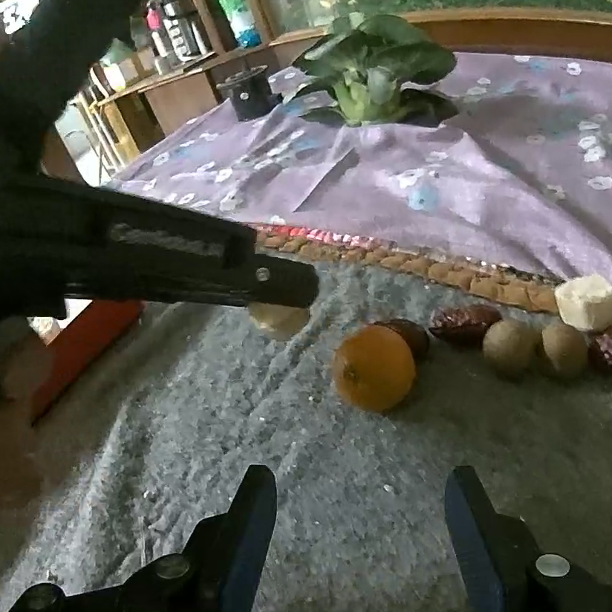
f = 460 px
Question: For a loop over y counting up from 0 in top-left-origin pixel coordinates, which is reached first, the leafy green plant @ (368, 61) or the orange @ (371, 362)?
Answer: the leafy green plant

Question: If the robot must leave behind whichever item appears nearer the top of the photo, which of the orange @ (371, 362) or the leafy green plant does it take?
Answer: the orange

Question: In a camera frame with z pointing forward, is the z-offset from the orange @ (371, 362) to the leafy green plant positive or negative?
Answer: positive

Question: In a depth map from this camera where larger values mean farther, would the leafy green plant have a larger value than the orange @ (371, 362)?
Answer: yes

